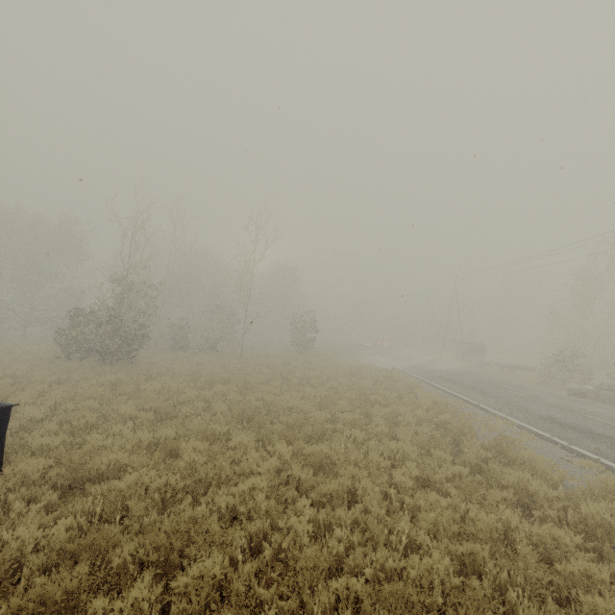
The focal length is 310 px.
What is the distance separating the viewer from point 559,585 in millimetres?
4223

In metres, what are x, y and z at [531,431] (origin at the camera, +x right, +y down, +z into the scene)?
(7.86, 4.36, 10.77)

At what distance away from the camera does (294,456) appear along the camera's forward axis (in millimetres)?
7742

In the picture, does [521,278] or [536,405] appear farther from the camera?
[521,278]

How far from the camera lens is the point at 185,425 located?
30.1 ft

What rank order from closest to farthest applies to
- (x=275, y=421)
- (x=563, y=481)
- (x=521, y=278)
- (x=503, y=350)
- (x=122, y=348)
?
(x=563, y=481), (x=275, y=421), (x=122, y=348), (x=503, y=350), (x=521, y=278)

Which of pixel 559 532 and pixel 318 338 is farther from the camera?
pixel 318 338

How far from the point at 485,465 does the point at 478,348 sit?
30.1 meters

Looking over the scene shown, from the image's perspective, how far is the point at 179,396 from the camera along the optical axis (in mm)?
12344

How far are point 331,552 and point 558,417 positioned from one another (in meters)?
12.5

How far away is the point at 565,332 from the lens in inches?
1027

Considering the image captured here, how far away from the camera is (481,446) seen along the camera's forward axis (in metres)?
8.88

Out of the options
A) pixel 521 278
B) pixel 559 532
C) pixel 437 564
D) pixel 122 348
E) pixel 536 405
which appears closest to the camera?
pixel 437 564

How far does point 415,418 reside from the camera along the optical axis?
10.3 meters

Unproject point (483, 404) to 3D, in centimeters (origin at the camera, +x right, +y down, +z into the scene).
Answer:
(825, 452, 1439)

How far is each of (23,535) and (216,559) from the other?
109 inches

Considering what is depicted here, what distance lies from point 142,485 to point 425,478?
6050 millimetres

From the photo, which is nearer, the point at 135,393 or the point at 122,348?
the point at 135,393

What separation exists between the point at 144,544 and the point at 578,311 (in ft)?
112

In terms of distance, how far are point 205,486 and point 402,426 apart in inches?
247

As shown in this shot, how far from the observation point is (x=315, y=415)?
10672 millimetres

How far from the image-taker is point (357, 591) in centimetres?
379
